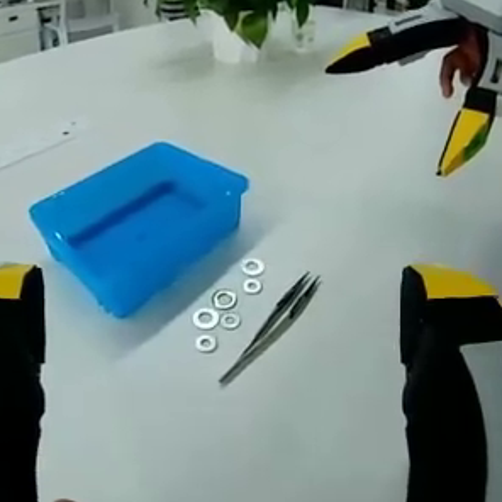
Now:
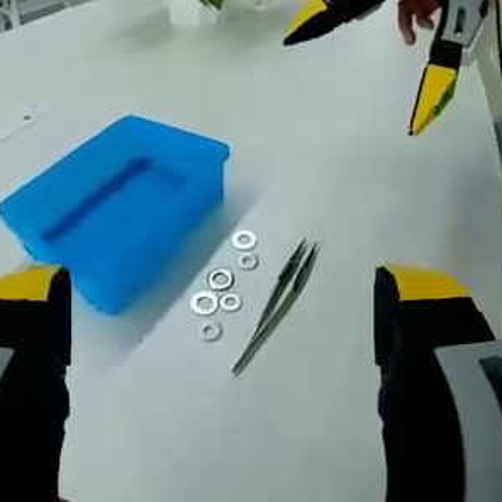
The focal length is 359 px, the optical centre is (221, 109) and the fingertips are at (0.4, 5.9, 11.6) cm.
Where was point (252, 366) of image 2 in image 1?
[241, 379]
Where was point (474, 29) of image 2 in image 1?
out of view
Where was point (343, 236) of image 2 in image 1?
[347, 273]
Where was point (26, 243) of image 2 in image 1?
[52, 244]
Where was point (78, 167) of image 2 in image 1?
[108, 183]
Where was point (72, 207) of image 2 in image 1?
[98, 218]
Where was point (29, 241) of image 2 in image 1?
[55, 243]
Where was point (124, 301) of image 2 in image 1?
[133, 306]
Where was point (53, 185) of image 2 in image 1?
[83, 196]
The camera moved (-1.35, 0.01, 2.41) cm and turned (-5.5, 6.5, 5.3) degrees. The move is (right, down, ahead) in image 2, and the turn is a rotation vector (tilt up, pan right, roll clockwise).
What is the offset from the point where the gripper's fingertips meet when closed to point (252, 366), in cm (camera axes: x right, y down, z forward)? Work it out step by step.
In image 1: (241, 379)
Lens distortion: too large to triangulate
Depth ≈ 17.9 cm
Right of the camera ≈ 1.9 cm
Down from the camera ≈ 15.8 cm
Offset = (right, down, depth) - fingertips = (1.9, 15.8, 17.9) - (0.4, 5.9, 11.6) = (1.5, 9.9, 6.3) cm
If I closed now, would that point be between the fingertips? no
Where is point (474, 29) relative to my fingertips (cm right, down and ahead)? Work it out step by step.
In image 1: out of view, so can't triangulate
Depth ≈ 20.8 cm
Right of the camera ≈ 18.3 cm
Down from the camera ≈ -5.8 cm
Offset = (right, down, depth) - fingertips = (18.3, -5.8, 20.8) - (0.4, 5.9, 11.6) = (17.9, -11.7, 9.2) cm
If I closed now, would that point be between the fingertips? no
